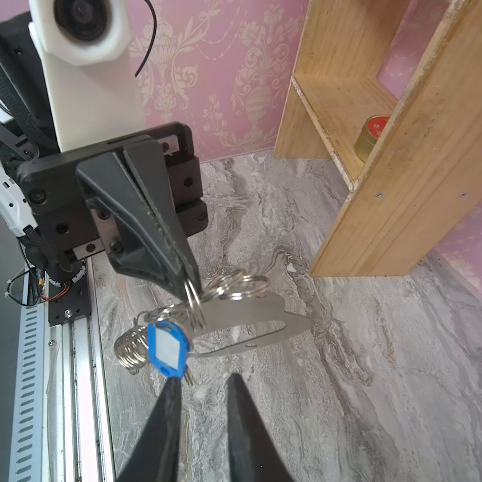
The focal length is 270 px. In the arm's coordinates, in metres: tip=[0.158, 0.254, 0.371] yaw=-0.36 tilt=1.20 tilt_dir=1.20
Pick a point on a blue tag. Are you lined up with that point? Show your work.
Blue tag: at (166, 338)
Where the gripper would land, going straight down: (189, 468)
Offset right in the picture: about -0.014 m
Offset up in the picture: about 0.023 m
Picture right, in the arm's axes = (cos(yaw), sin(yaw)) = (cos(-0.36), sin(-0.36)) = (0.936, -0.352)
Picture up, in the arm's axes = (-sin(yaw), cos(yaw)) = (0.352, 0.936)
Move = offset right * picture right + offset up * picture up = -0.014 * (0.936, -0.352) + 0.023 * (0.352, 0.936) = (-0.005, 0.026) m
Goal = tip + move = (0.158, 0.254) + (-0.005, 0.026) = (0.153, 0.280) m
Distance to move = sqrt((-0.005)^2 + 0.026^2) = 0.026 m
Lined up (within 0.02 m)? 0.026 >= 0.02, so no
